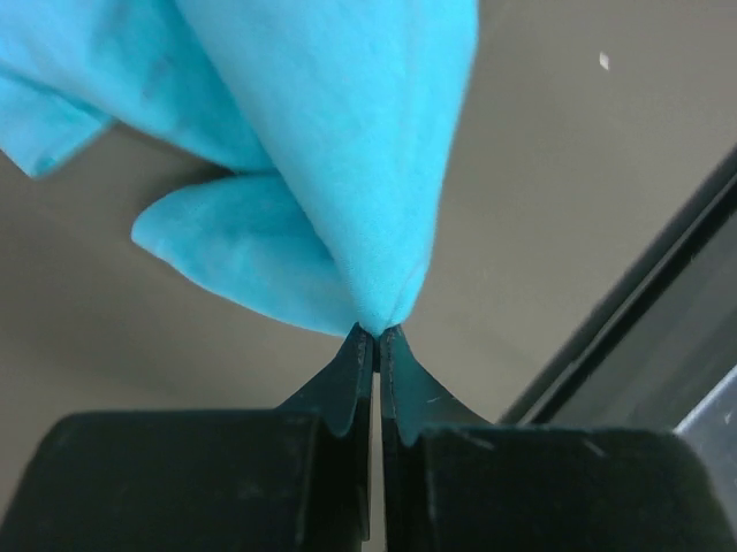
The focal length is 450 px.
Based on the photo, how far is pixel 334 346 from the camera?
27.4 centimetres

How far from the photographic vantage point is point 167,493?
0.102 ft

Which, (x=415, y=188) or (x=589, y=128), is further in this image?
(x=589, y=128)

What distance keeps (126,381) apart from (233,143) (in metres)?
0.15

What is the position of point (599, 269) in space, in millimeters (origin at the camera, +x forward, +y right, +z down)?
(302, 152, -5)

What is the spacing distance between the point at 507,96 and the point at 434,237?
8.6 centimetres

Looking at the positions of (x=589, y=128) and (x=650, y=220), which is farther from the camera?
(x=650, y=220)

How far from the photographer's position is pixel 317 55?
165 mm

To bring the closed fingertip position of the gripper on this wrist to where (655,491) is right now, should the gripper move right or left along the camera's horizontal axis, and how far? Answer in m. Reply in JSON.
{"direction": "right", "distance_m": 0.018}

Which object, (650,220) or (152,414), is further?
(650,220)

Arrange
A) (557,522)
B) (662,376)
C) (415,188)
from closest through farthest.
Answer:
(557,522) → (415,188) → (662,376)

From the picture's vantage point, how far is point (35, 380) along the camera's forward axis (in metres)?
0.24

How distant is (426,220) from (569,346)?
7.98 inches

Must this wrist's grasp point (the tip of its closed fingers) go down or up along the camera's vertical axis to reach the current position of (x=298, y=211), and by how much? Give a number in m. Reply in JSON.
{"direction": "up", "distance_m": 0.048}

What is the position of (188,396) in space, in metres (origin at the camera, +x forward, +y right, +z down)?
(0.262, -0.109, 0.070)

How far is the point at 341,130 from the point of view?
0.560ft

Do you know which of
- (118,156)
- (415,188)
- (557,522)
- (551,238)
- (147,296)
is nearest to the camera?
(557,522)

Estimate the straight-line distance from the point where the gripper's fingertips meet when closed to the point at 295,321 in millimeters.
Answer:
65

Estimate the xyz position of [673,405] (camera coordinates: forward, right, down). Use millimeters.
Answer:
(370, 249, 107)

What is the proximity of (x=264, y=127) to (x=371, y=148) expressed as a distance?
0.04 m

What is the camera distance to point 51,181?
0.669 ft

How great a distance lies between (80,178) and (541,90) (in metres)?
0.24

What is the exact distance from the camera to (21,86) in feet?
0.60

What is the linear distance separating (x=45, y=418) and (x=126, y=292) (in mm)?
89

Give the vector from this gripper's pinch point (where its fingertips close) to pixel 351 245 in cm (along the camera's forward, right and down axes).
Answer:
(1.0, -0.9, -3.0)

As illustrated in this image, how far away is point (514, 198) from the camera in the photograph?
0.27m

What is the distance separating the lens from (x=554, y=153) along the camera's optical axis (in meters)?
0.26
